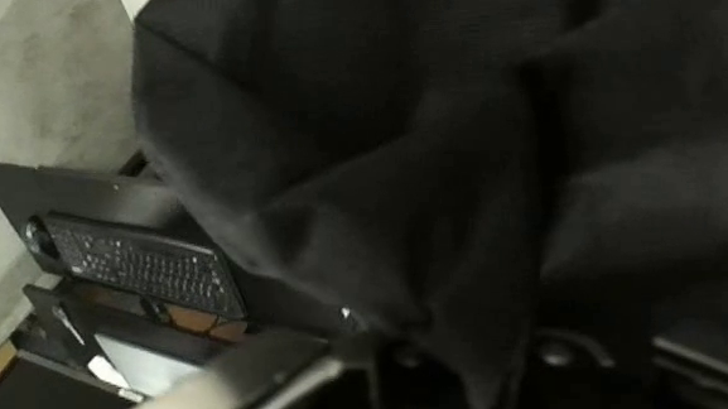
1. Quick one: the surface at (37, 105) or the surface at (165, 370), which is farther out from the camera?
surface at (37, 105)
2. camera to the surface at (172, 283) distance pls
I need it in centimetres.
159
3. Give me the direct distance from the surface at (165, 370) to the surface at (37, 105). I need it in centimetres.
76
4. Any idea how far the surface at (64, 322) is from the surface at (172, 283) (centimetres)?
41
